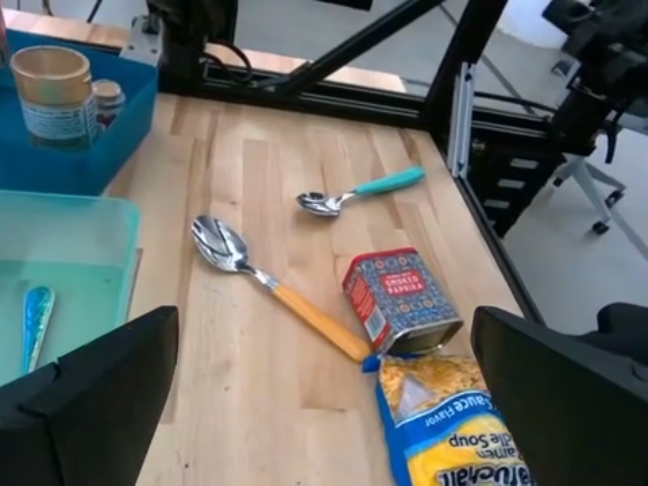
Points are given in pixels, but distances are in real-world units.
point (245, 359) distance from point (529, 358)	267mm
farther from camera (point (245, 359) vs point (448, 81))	Point (448, 81)
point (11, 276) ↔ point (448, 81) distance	561mm
